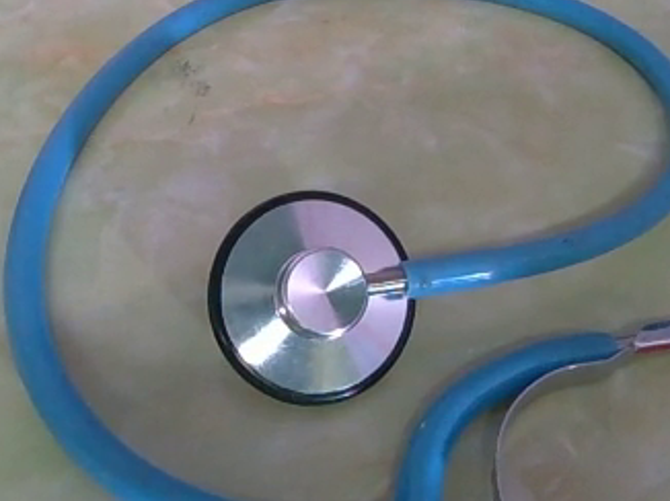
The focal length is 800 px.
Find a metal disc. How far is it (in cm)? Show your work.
Position in the image: (309, 335)
Opposite edges: (291, 193), (328, 402)
Size in the image = sqrt((328 - 291)^2 + (402 - 193)^2) = 212 px
Real size ≈ 4.5 cm
Distance from the camera = focal length * real size / size in the image = 800 * 4.5 / 212 = 17.0 cm
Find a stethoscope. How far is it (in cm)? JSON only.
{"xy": [317, 288], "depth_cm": 16.6}
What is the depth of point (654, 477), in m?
0.161
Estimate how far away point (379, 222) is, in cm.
18.1
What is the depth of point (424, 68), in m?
0.249
